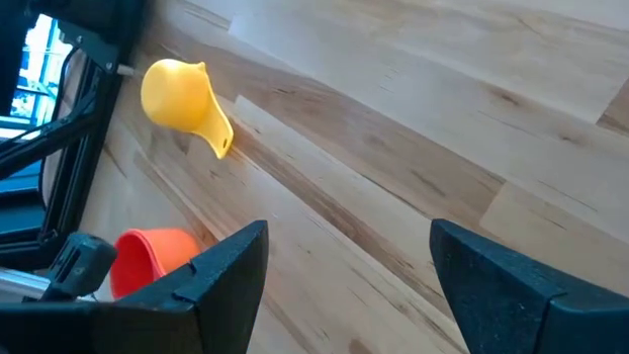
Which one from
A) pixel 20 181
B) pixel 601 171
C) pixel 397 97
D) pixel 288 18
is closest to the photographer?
pixel 601 171

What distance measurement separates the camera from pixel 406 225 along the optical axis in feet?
0.699

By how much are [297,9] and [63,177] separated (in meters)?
0.444

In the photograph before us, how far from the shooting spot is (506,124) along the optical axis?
0.595 feet

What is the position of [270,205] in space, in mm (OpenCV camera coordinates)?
(-37, 25, 281)

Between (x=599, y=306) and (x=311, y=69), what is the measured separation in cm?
23.9

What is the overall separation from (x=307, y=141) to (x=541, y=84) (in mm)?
157

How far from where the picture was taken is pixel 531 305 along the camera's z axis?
61 mm

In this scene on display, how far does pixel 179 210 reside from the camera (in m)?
0.356

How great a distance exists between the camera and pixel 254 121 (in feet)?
0.967

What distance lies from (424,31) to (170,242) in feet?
0.906

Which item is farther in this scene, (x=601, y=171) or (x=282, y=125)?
(x=282, y=125)

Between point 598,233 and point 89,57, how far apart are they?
1.821 ft

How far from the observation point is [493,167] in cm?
18.4

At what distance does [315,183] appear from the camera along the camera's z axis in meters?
0.255

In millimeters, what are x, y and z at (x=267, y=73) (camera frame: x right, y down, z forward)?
(-41, -91, 287)

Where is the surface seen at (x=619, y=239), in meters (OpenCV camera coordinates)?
(0.147, 0.030, 0.153)

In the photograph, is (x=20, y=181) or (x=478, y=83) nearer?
(x=478, y=83)

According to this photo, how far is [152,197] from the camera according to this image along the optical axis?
38.9cm

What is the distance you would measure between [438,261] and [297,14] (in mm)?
240

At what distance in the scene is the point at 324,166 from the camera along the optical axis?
0.251 m

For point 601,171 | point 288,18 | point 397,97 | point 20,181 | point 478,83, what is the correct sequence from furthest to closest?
1. point 20,181
2. point 288,18
3. point 397,97
4. point 478,83
5. point 601,171
